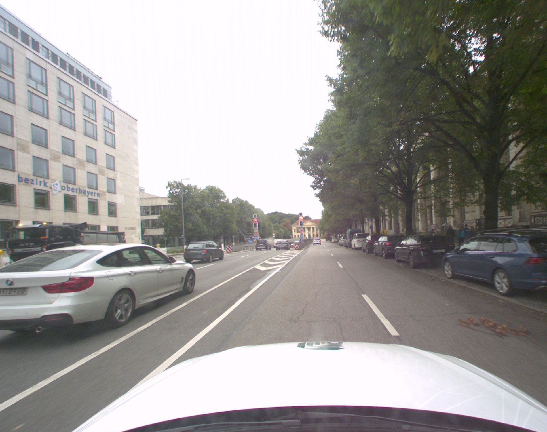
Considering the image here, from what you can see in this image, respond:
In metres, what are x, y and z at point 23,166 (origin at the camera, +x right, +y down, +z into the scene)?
(-22.04, -4.26, 29.46)

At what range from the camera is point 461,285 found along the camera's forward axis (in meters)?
7.31

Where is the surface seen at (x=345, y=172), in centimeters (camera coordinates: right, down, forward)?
(319, -185, 1201)

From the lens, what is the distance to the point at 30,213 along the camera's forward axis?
29.6m

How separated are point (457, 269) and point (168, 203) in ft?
221

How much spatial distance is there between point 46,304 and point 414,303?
248 inches

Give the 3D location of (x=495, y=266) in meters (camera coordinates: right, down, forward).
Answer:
(5.32, 1.17, 5.88)

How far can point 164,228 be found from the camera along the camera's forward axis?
6767cm

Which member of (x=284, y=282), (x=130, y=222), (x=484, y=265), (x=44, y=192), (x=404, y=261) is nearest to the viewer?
(x=484, y=265)

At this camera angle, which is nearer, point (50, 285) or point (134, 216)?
point (50, 285)

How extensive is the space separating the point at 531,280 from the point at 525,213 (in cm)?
1877

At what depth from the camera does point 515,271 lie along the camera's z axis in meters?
5.31

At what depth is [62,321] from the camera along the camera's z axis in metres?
4.30

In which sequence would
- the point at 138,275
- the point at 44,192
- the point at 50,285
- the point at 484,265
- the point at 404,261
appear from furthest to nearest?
the point at 44,192 → the point at 404,261 → the point at 484,265 → the point at 138,275 → the point at 50,285

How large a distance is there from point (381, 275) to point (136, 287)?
26.5 ft

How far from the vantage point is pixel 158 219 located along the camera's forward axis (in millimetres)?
81936

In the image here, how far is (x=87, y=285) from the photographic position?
476 cm

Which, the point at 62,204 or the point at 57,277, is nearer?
the point at 57,277

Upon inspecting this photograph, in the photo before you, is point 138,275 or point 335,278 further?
point 335,278

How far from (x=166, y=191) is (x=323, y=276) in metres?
64.7

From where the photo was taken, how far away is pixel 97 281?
16.4 feet

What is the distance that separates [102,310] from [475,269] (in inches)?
331

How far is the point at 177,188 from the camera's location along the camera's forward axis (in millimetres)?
71167
